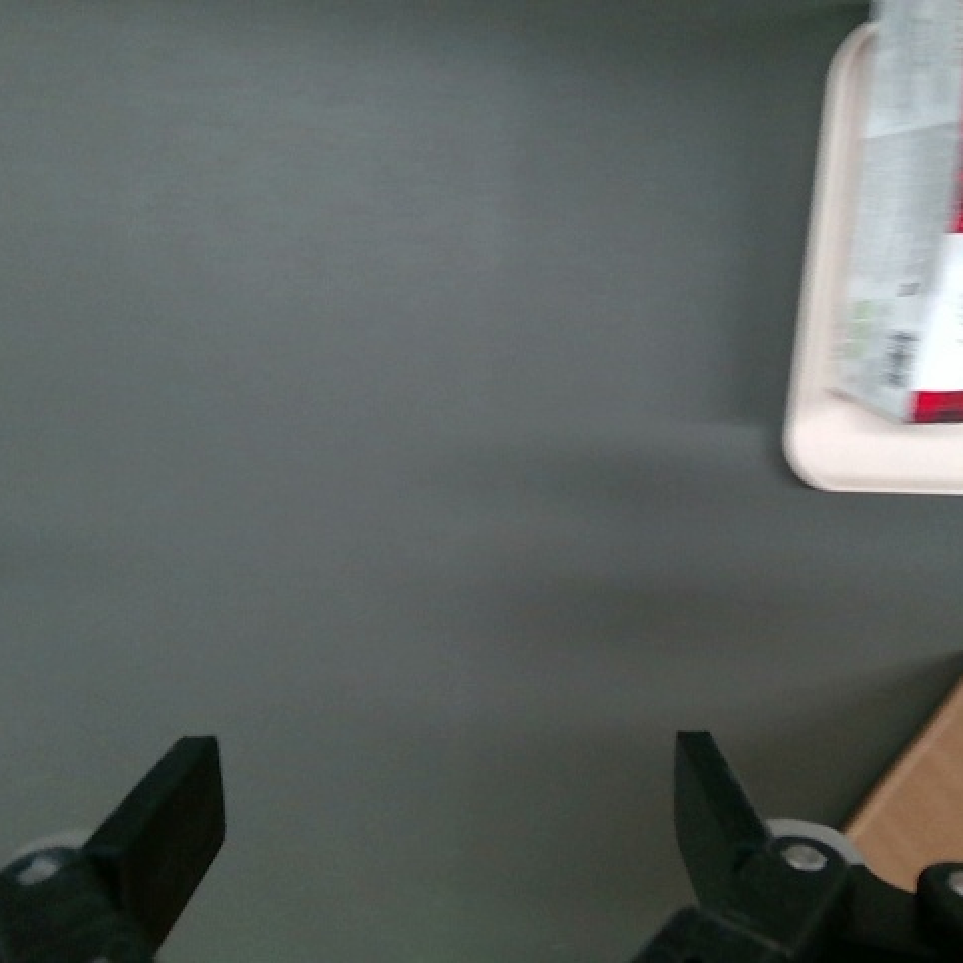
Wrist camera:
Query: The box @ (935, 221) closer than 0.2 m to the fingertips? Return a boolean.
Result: False
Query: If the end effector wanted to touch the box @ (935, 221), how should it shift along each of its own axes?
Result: Right by 0.222 m, then up by 0.145 m, then forward by 0.232 m
